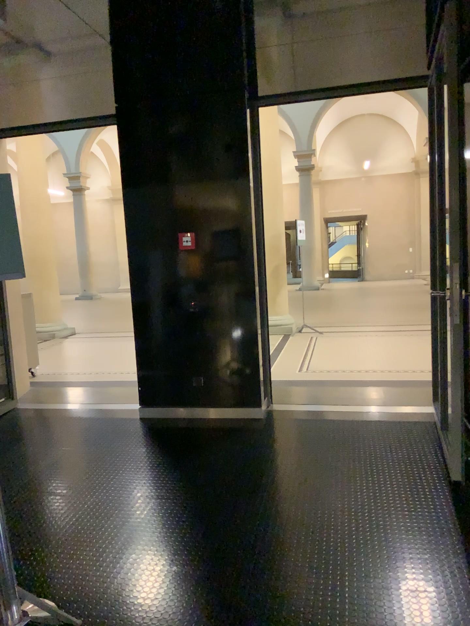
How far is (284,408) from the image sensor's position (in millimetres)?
4719

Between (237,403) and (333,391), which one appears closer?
(237,403)

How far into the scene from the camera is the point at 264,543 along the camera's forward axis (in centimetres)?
254

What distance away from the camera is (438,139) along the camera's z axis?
3.26 metres

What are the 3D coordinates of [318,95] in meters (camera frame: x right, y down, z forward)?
(0.67, -1.68, 4.14)

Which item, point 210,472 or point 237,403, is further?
point 237,403

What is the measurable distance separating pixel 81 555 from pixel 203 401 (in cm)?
212

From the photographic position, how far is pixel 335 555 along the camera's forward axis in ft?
7.90

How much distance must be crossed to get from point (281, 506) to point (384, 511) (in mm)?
543

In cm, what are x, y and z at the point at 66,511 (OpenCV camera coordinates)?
(-96, 117, 297)

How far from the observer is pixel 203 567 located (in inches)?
94.4

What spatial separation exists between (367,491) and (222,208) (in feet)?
7.58

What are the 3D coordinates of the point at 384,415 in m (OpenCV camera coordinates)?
(1.26, 0.92, 4.34)

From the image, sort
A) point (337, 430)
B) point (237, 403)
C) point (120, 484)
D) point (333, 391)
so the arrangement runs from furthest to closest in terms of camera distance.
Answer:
point (333, 391) → point (237, 403) → point (337, 430) → point (120, 484)

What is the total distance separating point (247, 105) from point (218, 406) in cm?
249

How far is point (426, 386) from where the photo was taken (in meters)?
4.62

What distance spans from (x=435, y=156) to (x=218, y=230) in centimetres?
167

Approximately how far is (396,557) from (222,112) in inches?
126

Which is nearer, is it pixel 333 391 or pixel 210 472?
pixel 210 472

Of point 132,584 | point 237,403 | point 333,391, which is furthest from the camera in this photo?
point 333,391

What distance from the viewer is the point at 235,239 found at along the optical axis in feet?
13.5

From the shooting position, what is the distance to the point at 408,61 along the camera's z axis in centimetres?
411

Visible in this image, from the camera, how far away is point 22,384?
181 inches
